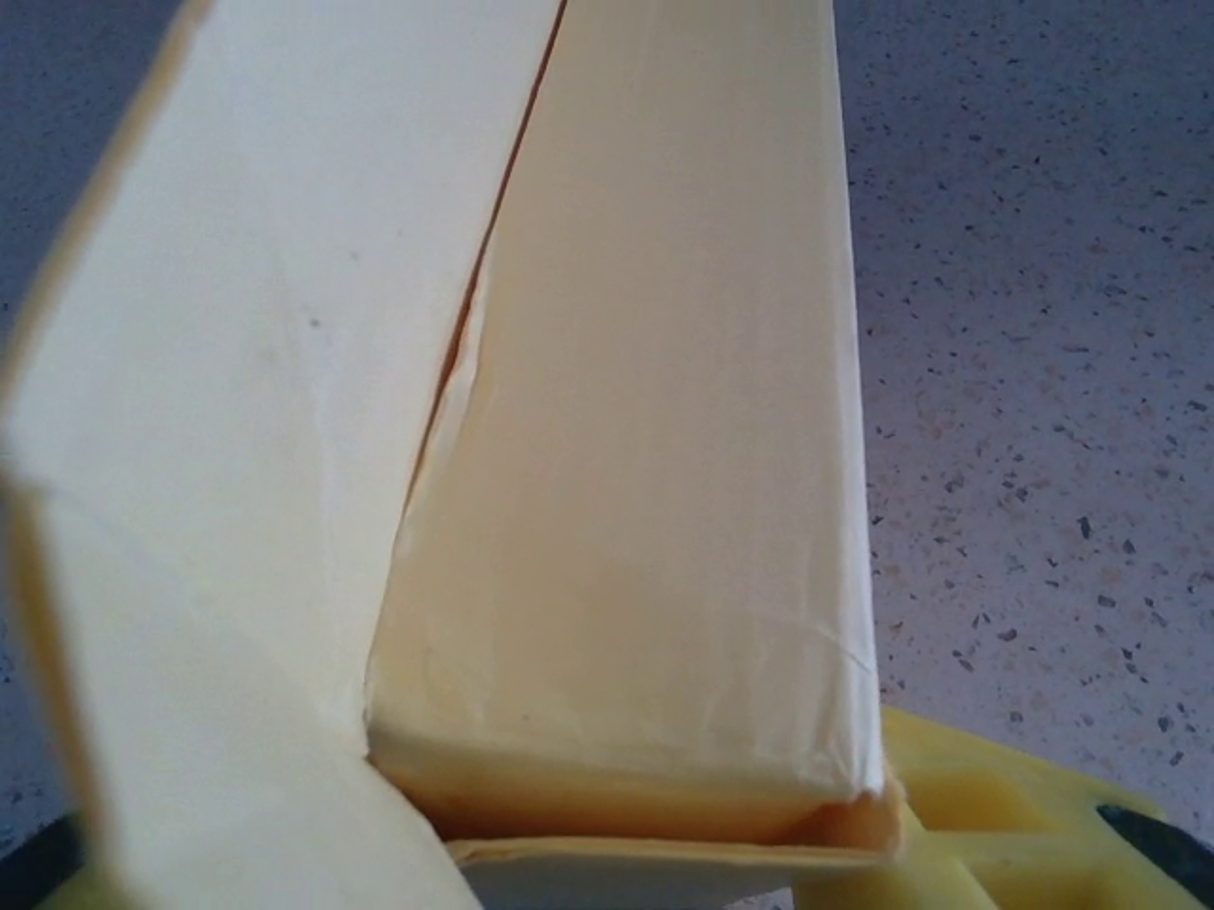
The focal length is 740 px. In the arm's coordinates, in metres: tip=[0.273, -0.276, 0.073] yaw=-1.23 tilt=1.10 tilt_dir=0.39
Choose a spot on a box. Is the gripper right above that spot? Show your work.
Box: pixel (645, 476)
Where the gripper would land: (616, 725)
Error right in the picture ≈ 0.006 m
Error up in the picture ≈ 0.017 m
Picture right, in the arm's axes = (cos(yaw), sin(yaw)) = (cos(-1.23), sin(-1.23)) = (0.334, -0.942)
Picture up, in the arm's axes = (-sin(yaw), cos(yaw)) = (0.942, 0.334)
Move = error right × picture right + error up × picture up = 0.006 × (0.334, -0.942) + 0.017 × (0.942, 0.334) = (0.018, 0.000) m
Goal = tip + move = (0.273, -0.276) + (0.018, 0.000) = (0.291, -0.276) m
Distance to move = √(0.018² + 0.000²) = 0.018 m
Lined up (within 0.02 m)? 0.018 < 0.02, so yes
